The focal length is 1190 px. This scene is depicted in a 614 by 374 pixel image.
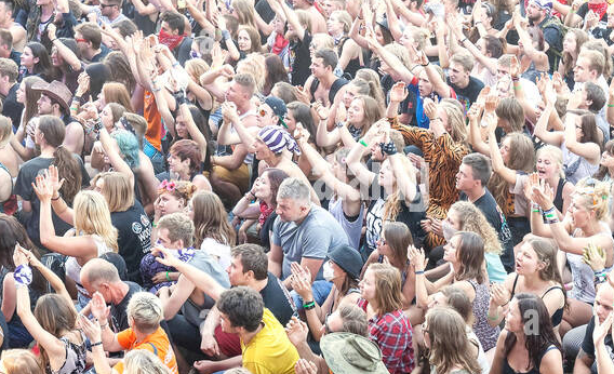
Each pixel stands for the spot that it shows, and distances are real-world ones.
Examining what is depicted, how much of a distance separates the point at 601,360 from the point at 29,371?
263 cm

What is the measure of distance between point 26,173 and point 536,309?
386 cm

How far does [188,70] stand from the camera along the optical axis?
9.53 meters

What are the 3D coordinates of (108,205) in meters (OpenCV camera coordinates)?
(-1.22, 0.12, 7.41)

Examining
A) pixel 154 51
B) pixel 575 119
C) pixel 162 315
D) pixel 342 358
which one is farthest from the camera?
pixel 154 51

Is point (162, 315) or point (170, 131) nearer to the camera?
point (162, 315)

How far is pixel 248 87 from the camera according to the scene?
8.51 metres

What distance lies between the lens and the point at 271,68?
32.7ft

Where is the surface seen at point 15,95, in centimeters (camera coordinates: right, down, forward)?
(-236, -74, 989)

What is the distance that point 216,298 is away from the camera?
20.9ft

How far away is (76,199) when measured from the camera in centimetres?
713

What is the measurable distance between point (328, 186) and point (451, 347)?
9.39 ft

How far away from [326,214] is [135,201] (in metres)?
1.27

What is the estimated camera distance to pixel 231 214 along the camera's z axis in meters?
8.45

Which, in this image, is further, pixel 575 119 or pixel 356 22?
pixel 356 22

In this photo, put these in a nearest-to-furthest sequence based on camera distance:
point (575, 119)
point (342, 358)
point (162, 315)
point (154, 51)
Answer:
point (342, 358)
point (162, 315)
point (575, 119)
point (154, 51)

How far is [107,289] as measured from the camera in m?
6.49

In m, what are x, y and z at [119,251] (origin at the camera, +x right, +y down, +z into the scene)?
(-1.16, 0.40, 7.47)

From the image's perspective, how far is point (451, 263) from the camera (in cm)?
649

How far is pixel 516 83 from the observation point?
915 centimetres

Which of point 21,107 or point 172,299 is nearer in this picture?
point 172,299

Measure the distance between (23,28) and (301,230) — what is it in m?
5.18

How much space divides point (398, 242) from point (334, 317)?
25.9 inches
